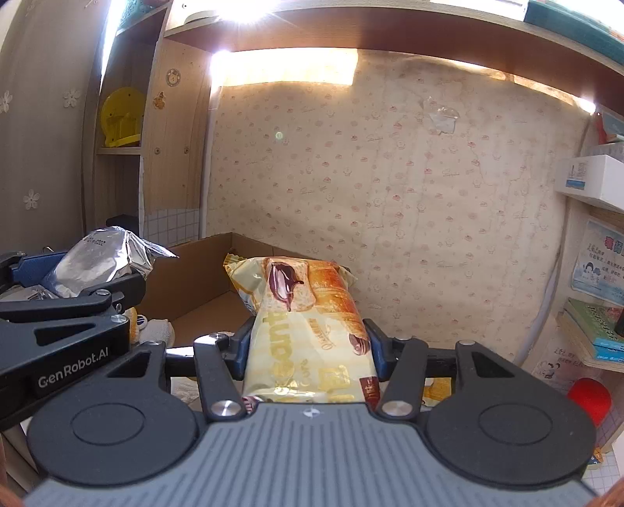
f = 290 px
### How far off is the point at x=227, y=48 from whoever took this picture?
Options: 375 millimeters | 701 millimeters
375 millimeters

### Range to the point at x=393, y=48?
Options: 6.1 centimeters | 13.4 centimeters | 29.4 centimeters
29.4 centimeters

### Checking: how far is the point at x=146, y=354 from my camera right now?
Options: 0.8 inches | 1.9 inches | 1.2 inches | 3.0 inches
3.0 inches

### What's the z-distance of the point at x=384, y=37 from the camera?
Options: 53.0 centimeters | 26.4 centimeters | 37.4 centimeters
26.4 centimeters

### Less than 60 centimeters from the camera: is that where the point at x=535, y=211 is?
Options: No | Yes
Yes

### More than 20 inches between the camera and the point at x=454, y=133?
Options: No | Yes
No

